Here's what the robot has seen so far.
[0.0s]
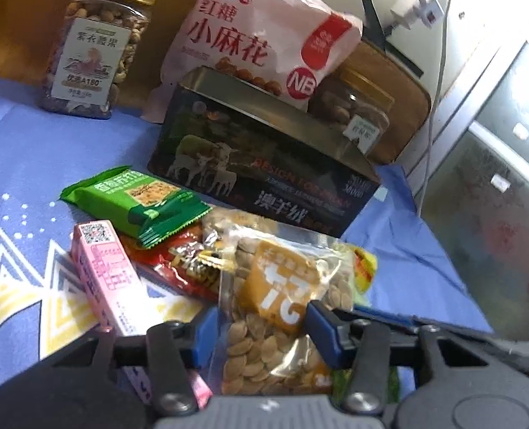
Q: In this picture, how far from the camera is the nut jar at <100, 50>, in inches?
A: ~10.1 in
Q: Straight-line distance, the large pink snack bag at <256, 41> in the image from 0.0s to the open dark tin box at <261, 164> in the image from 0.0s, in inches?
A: ~6.8 in
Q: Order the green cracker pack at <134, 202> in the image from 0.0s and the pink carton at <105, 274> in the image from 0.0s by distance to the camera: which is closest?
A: the pink carton
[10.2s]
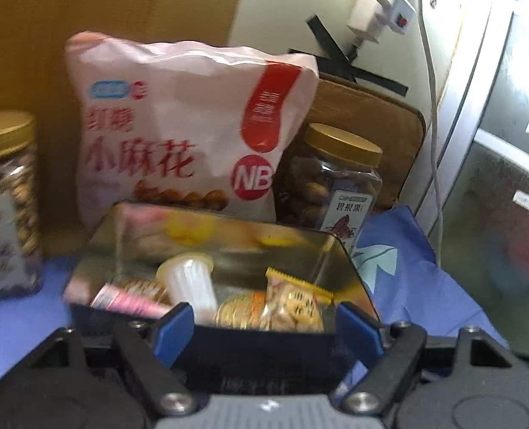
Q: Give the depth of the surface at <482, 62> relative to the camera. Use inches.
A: ~16.5 in
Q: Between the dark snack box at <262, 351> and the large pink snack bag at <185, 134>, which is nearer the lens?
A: the dark snack box
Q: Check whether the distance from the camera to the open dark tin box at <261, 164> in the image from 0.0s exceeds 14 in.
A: no
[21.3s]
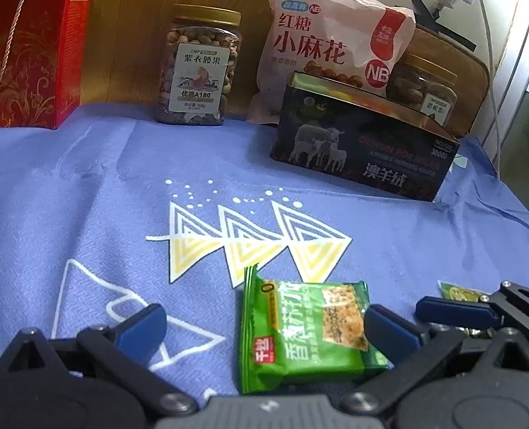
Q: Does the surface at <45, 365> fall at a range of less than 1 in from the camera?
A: no
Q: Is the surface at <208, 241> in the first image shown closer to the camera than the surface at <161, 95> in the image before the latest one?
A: yes
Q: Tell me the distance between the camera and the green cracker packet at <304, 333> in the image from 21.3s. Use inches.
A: ~5.7 in
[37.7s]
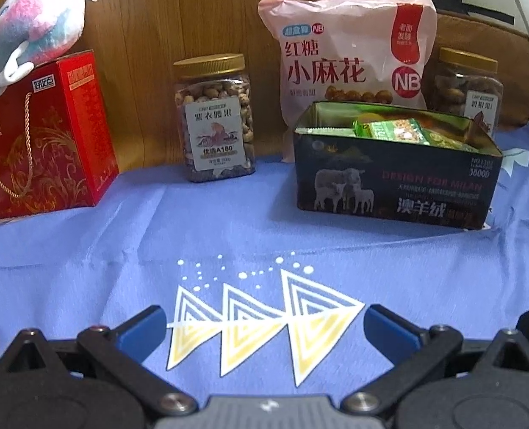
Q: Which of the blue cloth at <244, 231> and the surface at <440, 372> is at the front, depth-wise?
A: the surface at <440, 372>
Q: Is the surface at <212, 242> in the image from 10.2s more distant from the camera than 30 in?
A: no
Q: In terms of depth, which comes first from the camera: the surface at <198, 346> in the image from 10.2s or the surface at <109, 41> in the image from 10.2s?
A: the surface at <198, 346> in the image from 10.2s
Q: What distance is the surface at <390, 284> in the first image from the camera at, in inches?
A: ~12.4 in
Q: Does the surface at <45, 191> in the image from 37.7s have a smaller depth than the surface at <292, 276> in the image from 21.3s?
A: no
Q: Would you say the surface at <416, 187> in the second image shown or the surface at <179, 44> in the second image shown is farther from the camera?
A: the surface at <416, 187> in the second image shown
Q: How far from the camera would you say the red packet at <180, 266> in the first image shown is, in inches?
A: ~7.3 in
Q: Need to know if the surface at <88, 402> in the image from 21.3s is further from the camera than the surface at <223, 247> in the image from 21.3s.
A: no
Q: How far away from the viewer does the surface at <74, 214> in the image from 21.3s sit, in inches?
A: ~7.4 in
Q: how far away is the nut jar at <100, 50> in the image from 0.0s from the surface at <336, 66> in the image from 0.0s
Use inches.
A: ~12.0 in
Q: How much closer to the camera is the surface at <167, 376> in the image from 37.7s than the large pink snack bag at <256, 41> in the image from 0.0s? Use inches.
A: 6.1 in
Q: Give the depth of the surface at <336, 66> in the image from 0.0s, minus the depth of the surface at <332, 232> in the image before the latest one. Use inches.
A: 6.2 in
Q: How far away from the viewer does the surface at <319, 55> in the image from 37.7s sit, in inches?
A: ~13.9 in
